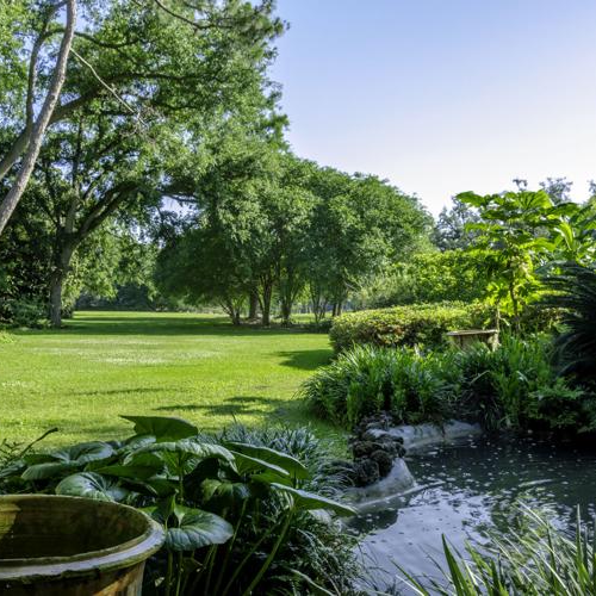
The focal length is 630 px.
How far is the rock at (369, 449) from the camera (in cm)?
515.6
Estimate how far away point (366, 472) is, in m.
4.750
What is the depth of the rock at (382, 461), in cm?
492.6
